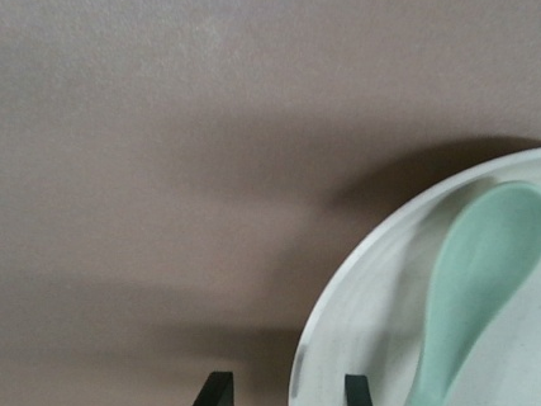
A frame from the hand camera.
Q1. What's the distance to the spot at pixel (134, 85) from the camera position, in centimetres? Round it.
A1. 18 centimetres

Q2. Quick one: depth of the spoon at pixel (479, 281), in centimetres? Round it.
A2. 17 centimetres

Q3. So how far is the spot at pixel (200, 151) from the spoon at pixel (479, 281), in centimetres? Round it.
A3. 11 centimetres

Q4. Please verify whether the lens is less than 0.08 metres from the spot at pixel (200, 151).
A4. nope

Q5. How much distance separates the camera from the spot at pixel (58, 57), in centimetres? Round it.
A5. 18 centimetres

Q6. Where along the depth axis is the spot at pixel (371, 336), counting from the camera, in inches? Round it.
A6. 7 inches

